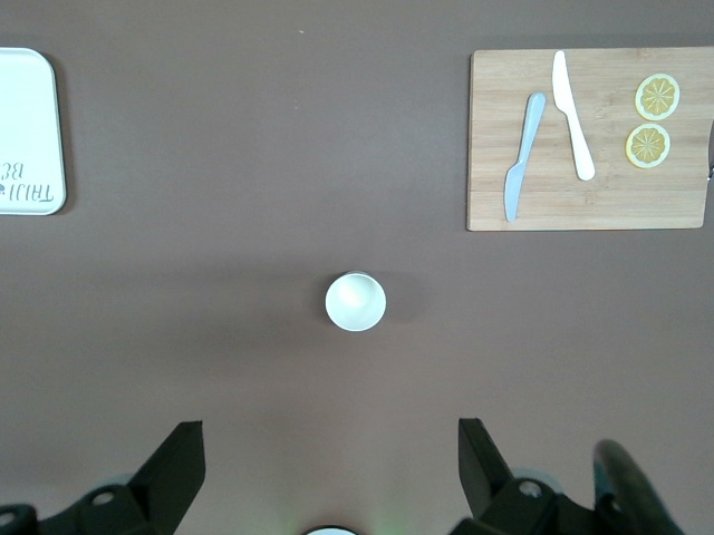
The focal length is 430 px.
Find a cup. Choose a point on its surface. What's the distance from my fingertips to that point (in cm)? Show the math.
Where the fingertips would meet: at (331, 426), depth ≈ 16.4 cm
Cup: at (355, 300), depth ≈ 60.5 cm
Ahead = object depth − fingertip depth = 60.5 − 16.4 = 44.1 cm
Right of the fingertips ≈ 0.5 cm
Down from the fingertips ≈ -1.6 cm
Straight-line distance = √(ahead² + right² + down²) = √(44.1² + 0.5² + (-1.6)²) = 44.1 cm
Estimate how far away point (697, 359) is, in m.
0.65
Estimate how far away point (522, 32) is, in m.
0.57
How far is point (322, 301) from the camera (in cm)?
63.6
